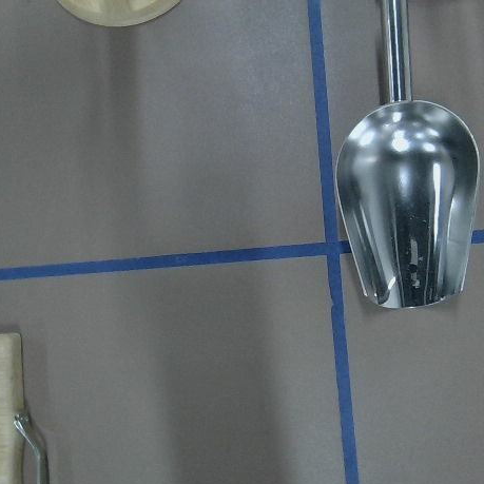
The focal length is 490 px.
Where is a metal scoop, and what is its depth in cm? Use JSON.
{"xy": [408, 163], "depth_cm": 33.7}
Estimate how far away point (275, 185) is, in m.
0.387
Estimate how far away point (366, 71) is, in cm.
38.2
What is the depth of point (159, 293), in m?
0.394
